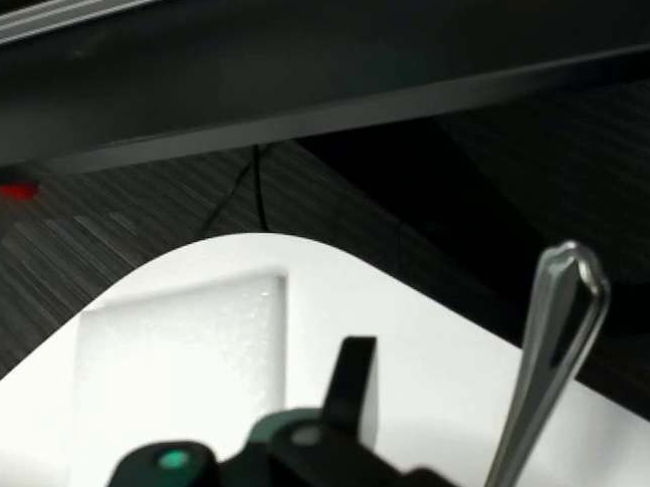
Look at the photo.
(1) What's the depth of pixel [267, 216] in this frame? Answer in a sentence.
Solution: In camera coordinates, pixel [267, 216] has a depth of 139.6 centimeters.
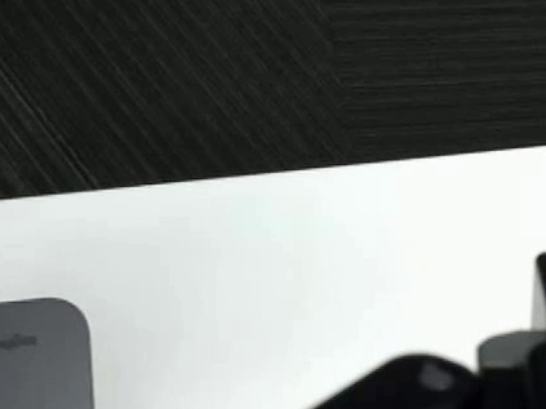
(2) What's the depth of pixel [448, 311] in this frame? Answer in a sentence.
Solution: In camera coordinates, pixel [448, 311] has a depth of 30.7 centimeters.
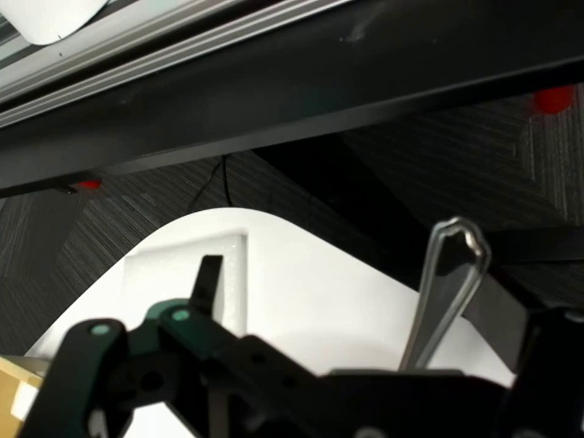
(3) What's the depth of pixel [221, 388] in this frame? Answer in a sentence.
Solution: In camera coordinates, pixel [221, 388] has a depth of 9.1 centimeters.
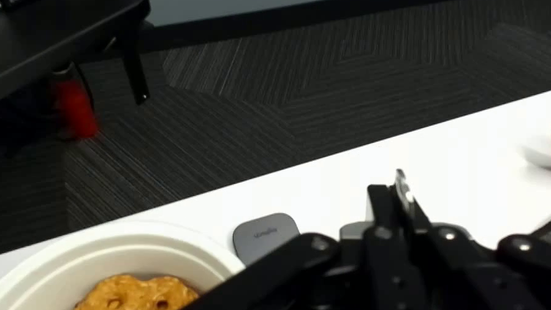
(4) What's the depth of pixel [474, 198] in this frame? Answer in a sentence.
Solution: In camera coordinates, pixel [474, 198] has a depth of 34.1 centimeters.
